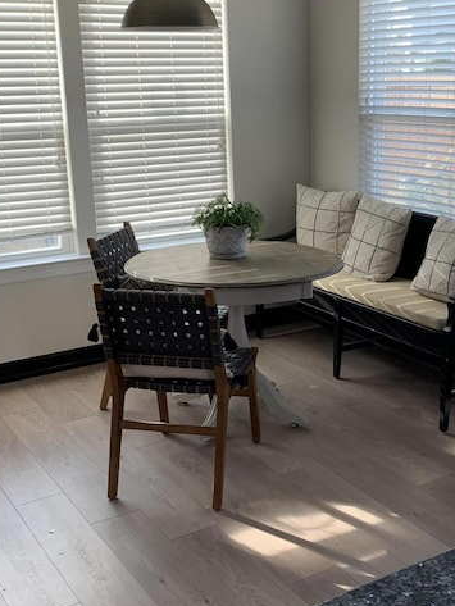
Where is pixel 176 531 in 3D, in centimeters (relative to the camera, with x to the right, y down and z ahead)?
(-19, 85, 309)

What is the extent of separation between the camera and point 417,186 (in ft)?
15.5

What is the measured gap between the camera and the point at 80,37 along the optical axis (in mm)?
4566

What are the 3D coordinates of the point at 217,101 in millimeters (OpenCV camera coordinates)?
(-62, -1249, 5122)

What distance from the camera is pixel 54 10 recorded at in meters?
4.48

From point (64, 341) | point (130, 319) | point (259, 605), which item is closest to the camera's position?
point (259, 605)

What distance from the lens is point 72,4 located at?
14.8ft

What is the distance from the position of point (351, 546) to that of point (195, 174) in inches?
112

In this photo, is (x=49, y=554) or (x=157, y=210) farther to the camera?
(x=157, y=210)

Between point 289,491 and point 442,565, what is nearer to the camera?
point 442,565

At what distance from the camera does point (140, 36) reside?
4.76m

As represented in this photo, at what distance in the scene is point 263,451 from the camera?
3.72 meters

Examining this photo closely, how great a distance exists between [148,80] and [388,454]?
2609mm

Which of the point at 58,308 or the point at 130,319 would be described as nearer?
the point at 130,319

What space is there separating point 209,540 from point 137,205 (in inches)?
97.5

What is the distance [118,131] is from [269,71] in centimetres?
110

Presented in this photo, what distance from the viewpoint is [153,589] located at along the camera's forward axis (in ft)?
8.97

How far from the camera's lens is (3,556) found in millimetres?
2990

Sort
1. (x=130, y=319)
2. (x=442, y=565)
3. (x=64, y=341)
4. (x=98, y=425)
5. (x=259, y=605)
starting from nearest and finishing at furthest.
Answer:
(x=442, y=565) → (x=259, y=605) → (x=130, y=319) → (x=98, y=425) → (x=64, y=341)

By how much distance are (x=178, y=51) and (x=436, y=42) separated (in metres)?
1.52

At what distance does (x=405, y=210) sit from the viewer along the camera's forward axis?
449 centimetres

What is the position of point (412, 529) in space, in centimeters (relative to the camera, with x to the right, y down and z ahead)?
(68, 84, 302)

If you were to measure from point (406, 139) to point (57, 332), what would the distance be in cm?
231
